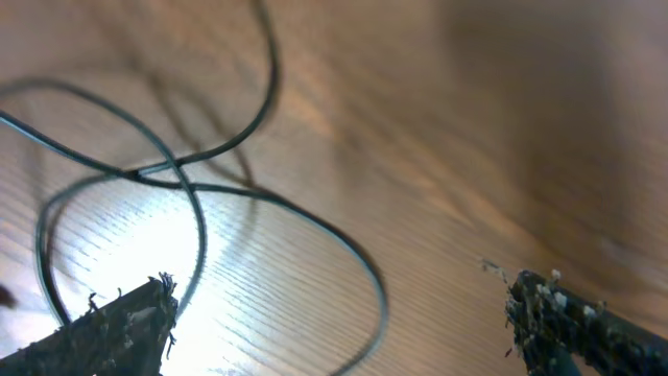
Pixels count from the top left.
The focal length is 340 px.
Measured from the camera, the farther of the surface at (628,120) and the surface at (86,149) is the surface at (628,120).
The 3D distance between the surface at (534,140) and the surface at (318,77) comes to 0.17 metres.
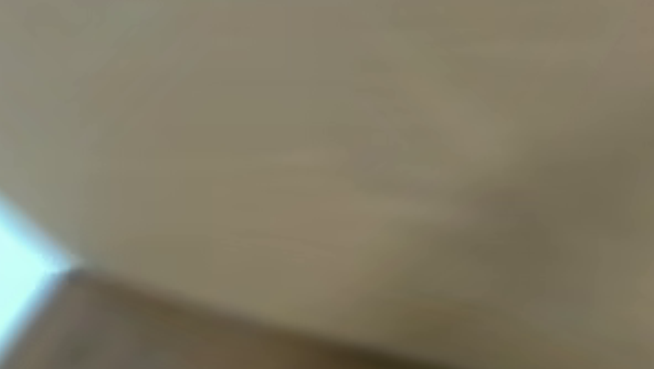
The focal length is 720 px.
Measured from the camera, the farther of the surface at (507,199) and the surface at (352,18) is the surface at (507,199).
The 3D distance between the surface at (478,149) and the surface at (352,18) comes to 0.05 metres.
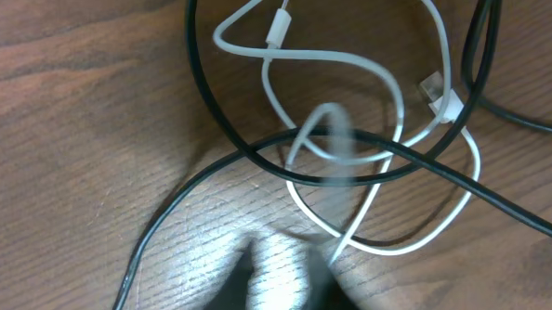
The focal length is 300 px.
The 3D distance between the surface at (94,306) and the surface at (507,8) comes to 0.28 metres.
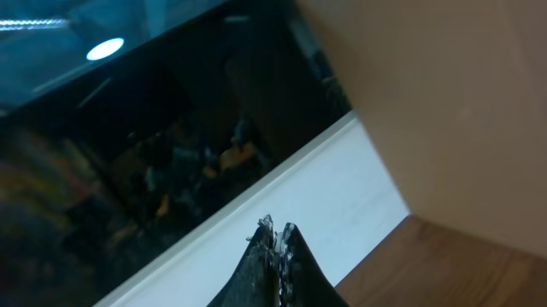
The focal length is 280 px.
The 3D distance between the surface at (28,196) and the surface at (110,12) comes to 1.58 metres.
